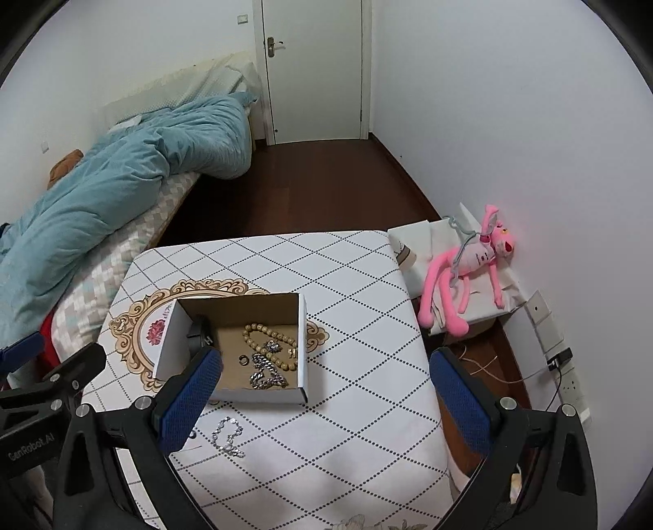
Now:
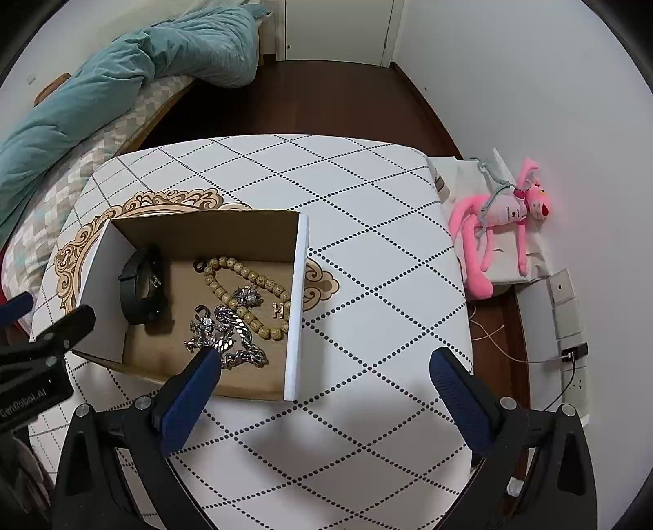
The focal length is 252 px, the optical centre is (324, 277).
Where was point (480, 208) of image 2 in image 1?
[452, 261]
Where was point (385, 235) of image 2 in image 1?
[357, 299]
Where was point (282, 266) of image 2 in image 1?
[292, 326]
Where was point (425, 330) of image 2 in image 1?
[389, 356]
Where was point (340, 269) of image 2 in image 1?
[329, 325]
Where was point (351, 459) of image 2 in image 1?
[347, 443]
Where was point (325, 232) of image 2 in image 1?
[316, 303]
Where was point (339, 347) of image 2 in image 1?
[332, 371]
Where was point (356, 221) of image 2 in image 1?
[337, 293]
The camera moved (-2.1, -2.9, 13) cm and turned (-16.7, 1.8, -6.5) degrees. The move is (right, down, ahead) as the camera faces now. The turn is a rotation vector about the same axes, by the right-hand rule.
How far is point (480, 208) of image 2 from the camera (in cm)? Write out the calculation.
Match in image 1: (452, 261)
Lens distortion: too large to triangulate
Depth ≈ 56.2 cm
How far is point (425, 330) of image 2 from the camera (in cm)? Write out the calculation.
Match in image 1: (389, 356)
Lens distortion: too large to triangulate
Depth ≈ 20.8 cm
